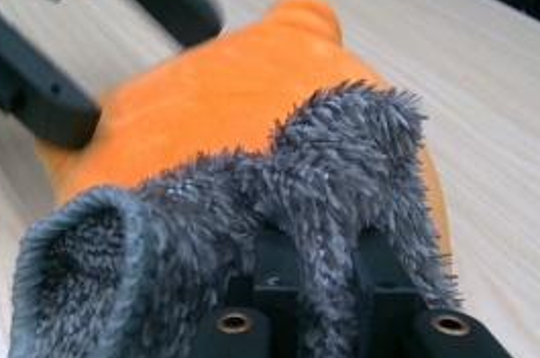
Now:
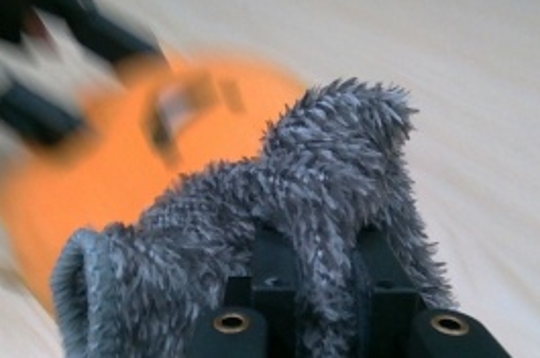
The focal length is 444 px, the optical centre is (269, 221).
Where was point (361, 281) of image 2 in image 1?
on the gripper
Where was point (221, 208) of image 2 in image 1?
moved
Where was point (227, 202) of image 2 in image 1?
moved
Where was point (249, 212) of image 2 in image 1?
moved
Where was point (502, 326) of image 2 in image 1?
hidden
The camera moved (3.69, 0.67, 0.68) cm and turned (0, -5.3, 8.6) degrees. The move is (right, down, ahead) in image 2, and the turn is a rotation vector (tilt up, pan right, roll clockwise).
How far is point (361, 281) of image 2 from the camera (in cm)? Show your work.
In image 1: it moves with the camera, so can't triangulate
Depth ≈ 7.8 cm
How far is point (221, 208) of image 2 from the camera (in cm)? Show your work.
In image 1: it moved, so can't triangulate
Depth ≈ 9.7 cm
